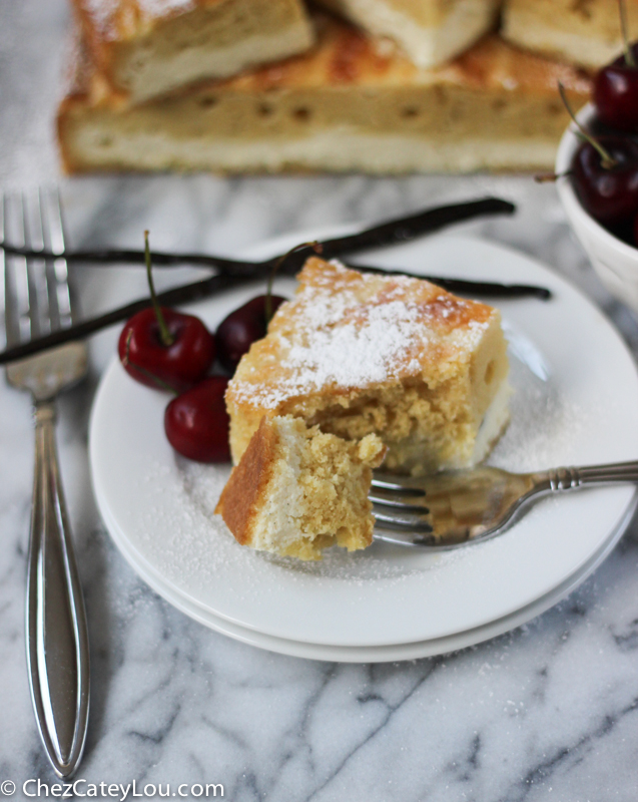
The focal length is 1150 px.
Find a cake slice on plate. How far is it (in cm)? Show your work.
Location: (379, 368)
Edges: (246, 354), (507, 384)
Size in the image = sqrt((507 - 246)^2 + (384 - 354)^2) = 263 px
Actual size ≈ 7.0 cm
Distance = focal length * actual size / size in the image = 1150 * 7.0 / 263 = 30.6 cm
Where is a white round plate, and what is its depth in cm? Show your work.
Location: (379, 652)
Edges: (166, 599), (603, 559)
Size in the image = sqrt((603 - 166)^2 + (599 - 559)^2) = 439 px
Actual size ≈ 10.6 cm
Distance = focal length * actual size / size in the image = 1150 * 10.6 / 439 = 27.8 cm
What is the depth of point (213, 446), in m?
0.31
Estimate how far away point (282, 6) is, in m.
0.40
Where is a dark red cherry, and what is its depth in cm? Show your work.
Location: (166, 357)
Edges: (119, 342), (213, 358)
Size in the image = sqrt((213 - 119)^2 + (358 - 342)^2) = 95 px
Actual size ≈ 2.7 cm
Distance = focal length * actual size / size in the image = 1150 * 2.7 / 95 = 32.7 cm
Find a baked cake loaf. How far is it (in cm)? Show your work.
Location: (335, 113)
Edges: (58, 129), (587, 97)
Size in the image = sqrt((587 - 58)^2 + (129 - 97)^2) = 530 px
Actual size ≈ 19.4 cm
Distance = focal length * actual size / size in the image = 1150 * 19.4 / 530 = 42.1 cm
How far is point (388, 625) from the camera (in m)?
0.27
